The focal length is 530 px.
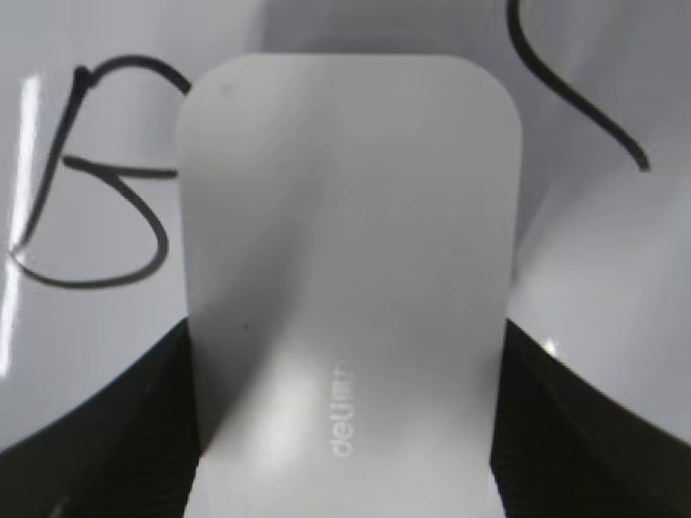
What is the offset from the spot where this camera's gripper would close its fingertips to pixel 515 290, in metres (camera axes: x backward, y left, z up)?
(-0.034, -0.050, 0.010)

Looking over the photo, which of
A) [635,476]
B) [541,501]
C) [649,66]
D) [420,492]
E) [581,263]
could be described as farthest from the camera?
[581,263]

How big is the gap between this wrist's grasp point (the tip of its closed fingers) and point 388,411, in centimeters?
2.1

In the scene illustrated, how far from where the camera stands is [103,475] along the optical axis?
0.067m

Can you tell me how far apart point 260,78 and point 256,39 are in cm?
4.5

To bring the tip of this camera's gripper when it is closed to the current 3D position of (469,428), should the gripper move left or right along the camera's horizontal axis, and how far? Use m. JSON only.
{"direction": "right", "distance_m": 0.025}

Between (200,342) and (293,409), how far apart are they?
2.2 centimetres

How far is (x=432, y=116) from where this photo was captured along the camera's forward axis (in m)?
0.091

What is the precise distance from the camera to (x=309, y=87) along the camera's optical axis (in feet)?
0.297

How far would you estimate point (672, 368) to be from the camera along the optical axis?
0.161 metres

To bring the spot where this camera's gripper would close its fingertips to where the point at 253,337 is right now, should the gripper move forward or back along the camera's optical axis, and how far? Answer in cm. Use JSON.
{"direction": "back", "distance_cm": 2.1}

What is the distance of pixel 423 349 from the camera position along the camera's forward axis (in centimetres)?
10.0

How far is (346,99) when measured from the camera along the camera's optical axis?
0.091m

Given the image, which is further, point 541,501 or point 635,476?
point 541,501

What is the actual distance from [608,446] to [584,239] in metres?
0.088

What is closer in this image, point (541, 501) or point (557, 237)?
point (541, 501)

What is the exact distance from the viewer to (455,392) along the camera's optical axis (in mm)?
102

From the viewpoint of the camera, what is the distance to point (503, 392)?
0.099 m

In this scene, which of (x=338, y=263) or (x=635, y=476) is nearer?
(x=635, y=476)

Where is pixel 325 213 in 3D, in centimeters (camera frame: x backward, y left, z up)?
(-9.5, 0.4, 0.5)

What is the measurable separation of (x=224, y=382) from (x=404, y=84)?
0.065 metres

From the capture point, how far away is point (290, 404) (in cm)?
10.3

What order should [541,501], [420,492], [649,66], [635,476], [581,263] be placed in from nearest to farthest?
1. [635,476]
2. [541,501]
3. [420,492]
4. [649,66]
5. [581,263]

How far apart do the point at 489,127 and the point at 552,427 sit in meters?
0.049

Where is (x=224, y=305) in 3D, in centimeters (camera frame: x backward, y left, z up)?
(-9.9, 2.3, -1.2)

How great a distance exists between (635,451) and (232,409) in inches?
2.74

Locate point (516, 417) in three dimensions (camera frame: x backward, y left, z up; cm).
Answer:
(-9.3, -3.0, -3.1)
